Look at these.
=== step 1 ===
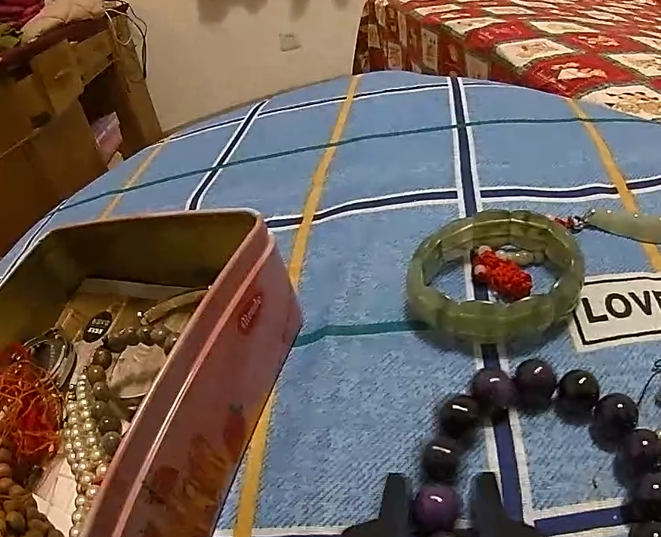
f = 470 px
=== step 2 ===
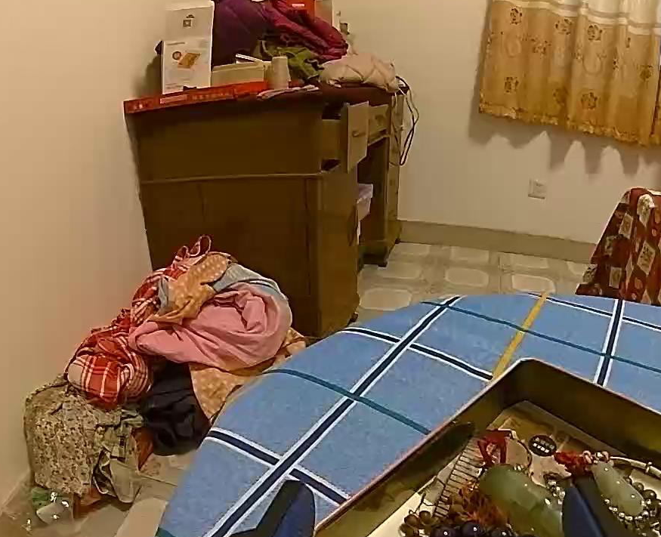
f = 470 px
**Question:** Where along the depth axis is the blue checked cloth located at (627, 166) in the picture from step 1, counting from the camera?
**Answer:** 20.6 centimeters

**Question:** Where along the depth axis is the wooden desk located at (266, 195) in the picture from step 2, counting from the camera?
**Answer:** 120.0 centimeters

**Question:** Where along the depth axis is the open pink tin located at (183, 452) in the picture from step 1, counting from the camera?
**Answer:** 11.5 centimeters

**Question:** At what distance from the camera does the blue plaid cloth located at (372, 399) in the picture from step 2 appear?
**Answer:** 30.5 centimeters

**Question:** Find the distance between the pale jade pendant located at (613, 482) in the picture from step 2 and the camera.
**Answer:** 19.3 centimeters

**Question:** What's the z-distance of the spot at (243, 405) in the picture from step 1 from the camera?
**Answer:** 14.3 centimeters

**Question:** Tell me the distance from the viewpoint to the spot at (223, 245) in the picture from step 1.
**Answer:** 17.9 centimeters

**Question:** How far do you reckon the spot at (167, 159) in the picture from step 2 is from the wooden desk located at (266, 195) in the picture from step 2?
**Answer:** 33.0 centimeters

